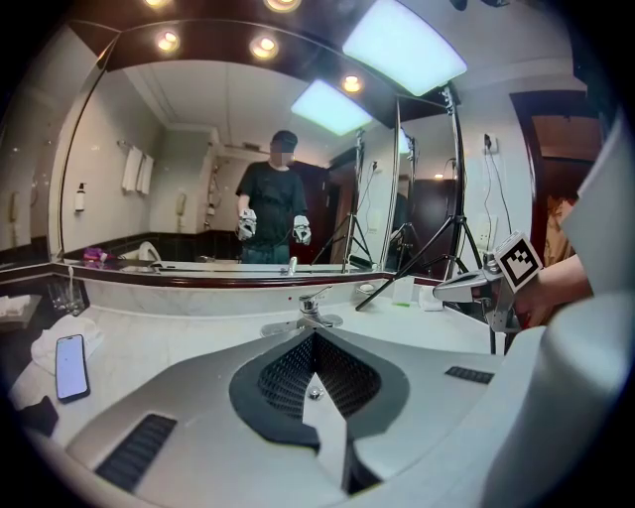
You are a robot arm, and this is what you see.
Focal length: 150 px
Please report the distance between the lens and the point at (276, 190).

I'd estimate 39.6 inches.

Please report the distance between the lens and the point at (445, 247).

I'd estimate 26.6 inches.

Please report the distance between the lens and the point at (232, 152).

I'd estimate 63.6 inches.

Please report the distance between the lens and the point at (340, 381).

I'd estimate 2.8 inches.

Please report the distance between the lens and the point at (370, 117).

I'd estimate 26.9 inches.

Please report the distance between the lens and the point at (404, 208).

I'd estimate 35.0 inches.

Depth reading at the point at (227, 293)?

The point at (227, 293) sits about 15.8 inches away.

